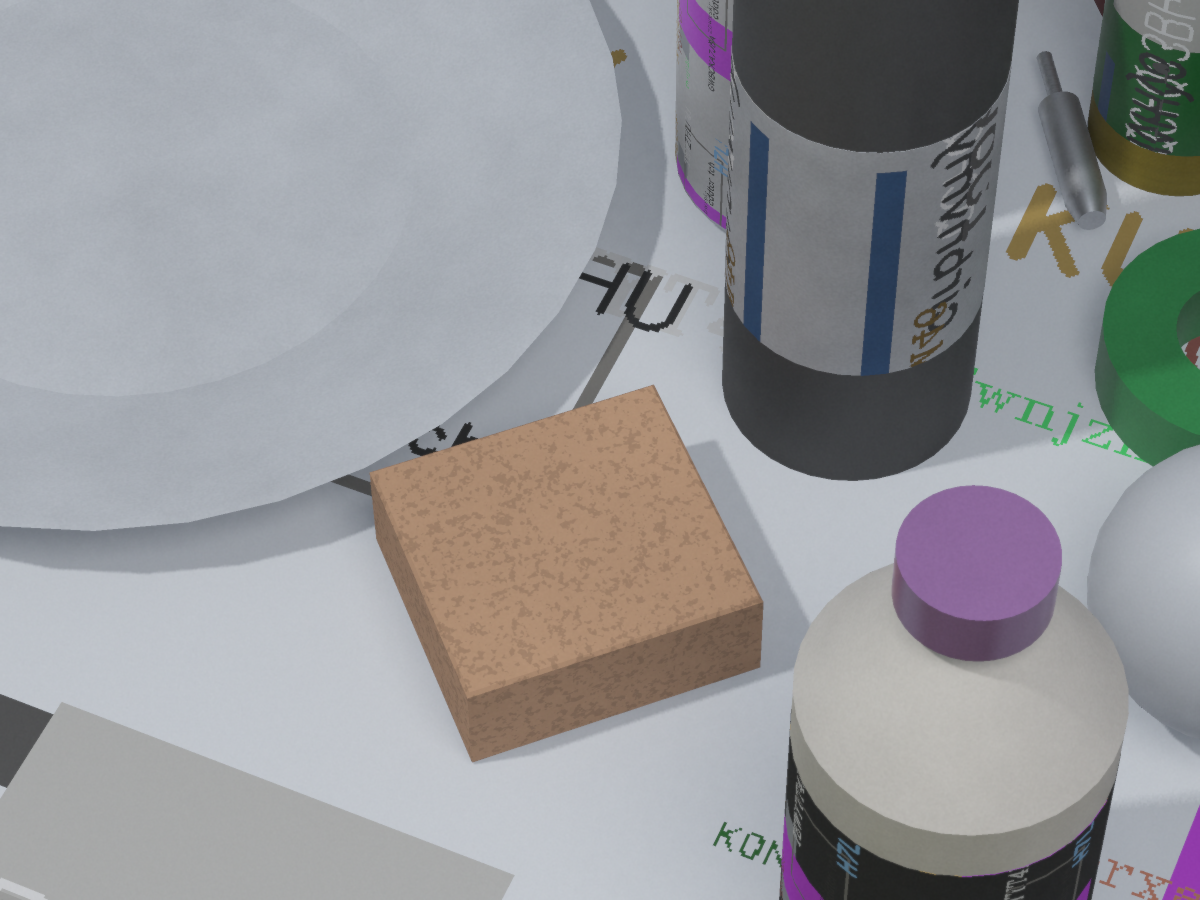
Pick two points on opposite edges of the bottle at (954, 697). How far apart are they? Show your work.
Real span: about 6.3 cm
Endpoints: (793, 687), (1128, 708)
Span in pixels = sqrt((1128 - 793)^2 + (708 - 687)^2) = 336 px
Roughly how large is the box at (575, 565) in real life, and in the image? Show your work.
Real span: about 7.3 cm
Endpoints: (411, 620), (721, 518)
Span in pixels = sqrt((721 - 411)^2 + (620 - 518)^2) = 326 px
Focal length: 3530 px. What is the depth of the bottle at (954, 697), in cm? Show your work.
Depth = focal length * real span / span in pixels = 3530 * 6.3 / 336 = 66.2 cm
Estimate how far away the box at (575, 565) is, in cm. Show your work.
Depth = focal length * real span / span in pixels = 3530 * 7.3 / 326 = 79.0 cm
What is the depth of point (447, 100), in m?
0.895
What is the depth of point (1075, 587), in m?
0.812
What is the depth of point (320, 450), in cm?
81.5
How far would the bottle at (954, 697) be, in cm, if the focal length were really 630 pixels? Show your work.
Depth = focal length * real span / span in pixels = 630 * 6.3 / 336 = 11.8 cm
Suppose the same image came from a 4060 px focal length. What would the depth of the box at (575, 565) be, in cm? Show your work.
Depth = focal length * real span / span in pixels = 4060 * 7.3 / 326 = 90.9 cm
